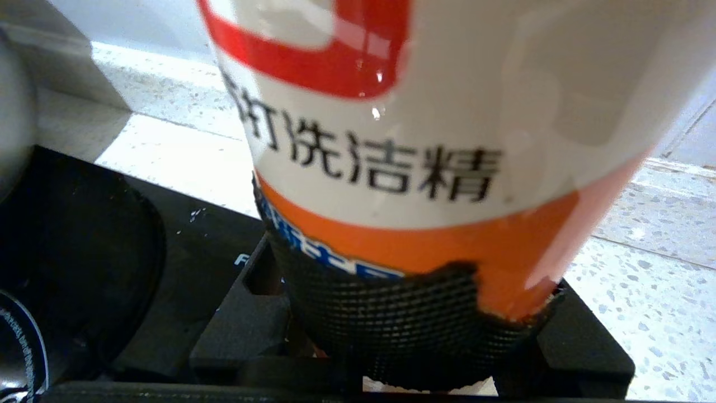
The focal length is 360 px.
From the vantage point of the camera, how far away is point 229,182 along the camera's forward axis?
0.736ft

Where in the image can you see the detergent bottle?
(391, 140)

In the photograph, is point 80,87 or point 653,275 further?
point 80,87

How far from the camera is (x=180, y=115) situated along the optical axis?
257mm

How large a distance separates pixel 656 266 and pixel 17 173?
350 millimetres

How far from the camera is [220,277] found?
0.584 feet

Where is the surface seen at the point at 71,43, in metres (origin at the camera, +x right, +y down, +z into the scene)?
(-0.207, -0.117, 0.258)

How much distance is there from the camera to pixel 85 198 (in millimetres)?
216

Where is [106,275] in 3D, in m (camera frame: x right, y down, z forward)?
(-0.129, 0.036, 0.183)

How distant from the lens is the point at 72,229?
0.663 feet

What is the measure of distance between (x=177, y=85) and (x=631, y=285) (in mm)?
281

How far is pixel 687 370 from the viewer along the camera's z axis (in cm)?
14.0

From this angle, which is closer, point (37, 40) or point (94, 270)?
point (94, 270)

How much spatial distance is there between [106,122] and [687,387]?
36.8cm

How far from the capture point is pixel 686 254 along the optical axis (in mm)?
172

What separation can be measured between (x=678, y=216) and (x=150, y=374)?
0.816 feet

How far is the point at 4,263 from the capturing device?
188 mm
